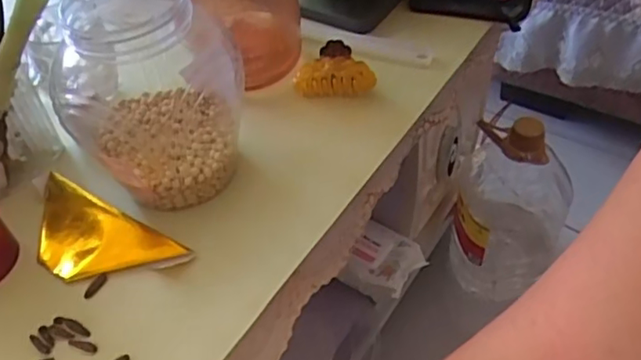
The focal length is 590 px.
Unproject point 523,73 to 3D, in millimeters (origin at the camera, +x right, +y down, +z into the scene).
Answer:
(420, -219, 1212)

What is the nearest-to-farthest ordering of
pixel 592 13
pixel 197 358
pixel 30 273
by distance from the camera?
pixel 197 358
pixel 30 273
pixel 592 13

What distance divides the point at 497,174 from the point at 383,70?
0.446 metres

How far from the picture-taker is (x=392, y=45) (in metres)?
0.668

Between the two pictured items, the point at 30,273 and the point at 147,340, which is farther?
the point at 30,273

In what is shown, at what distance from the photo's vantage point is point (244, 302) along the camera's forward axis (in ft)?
1.510

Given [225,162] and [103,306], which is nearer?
[103,306]

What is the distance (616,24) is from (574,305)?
897mm

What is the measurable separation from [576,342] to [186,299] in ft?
0.932

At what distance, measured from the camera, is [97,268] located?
19.18 inches

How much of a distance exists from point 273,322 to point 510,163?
483mm

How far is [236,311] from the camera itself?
1.492 ft

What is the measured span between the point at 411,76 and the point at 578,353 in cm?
39.0

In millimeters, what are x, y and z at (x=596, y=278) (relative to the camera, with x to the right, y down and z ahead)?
(137, 49, 291)

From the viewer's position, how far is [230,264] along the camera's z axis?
488 millimetres

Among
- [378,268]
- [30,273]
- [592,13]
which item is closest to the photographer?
[30,273]

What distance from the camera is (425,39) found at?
2.224 feet

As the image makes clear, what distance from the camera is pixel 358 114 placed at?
0.592 m

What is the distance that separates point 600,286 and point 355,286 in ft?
1.867

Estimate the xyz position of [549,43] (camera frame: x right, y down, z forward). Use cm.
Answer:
(44.4, -26.5, 113.7)

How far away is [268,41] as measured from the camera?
658 millimetres

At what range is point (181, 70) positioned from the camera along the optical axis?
528mm

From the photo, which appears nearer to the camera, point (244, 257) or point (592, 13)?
point (244, 257)
